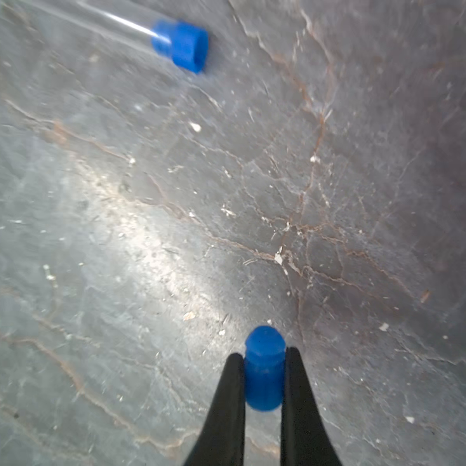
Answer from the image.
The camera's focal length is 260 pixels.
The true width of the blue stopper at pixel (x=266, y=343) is 1.3 cm.
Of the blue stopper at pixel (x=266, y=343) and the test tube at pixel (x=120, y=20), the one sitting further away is the test tube.
